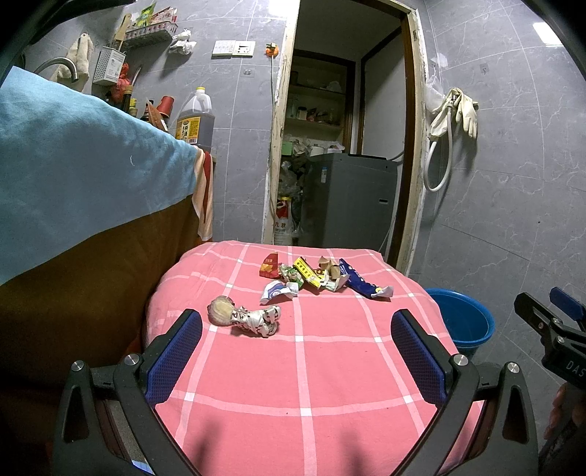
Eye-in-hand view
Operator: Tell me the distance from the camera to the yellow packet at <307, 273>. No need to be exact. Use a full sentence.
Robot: From the viewpoint of this photo, the yellow packet at <307, 273> is 378 mm away.
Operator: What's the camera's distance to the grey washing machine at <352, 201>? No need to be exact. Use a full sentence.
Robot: The grey washing machine at <352, 201> sits 1321 mm from the camera.
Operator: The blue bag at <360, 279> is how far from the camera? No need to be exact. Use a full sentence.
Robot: The blue bag at <360, 279> has a depth from the camera of 418 mm.
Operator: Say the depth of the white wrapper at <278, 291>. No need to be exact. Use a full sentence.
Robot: The z-distance from the camera to the white wrapper at <278, 291> is 319 mm.
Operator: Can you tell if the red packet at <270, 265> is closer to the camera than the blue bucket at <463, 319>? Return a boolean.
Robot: true
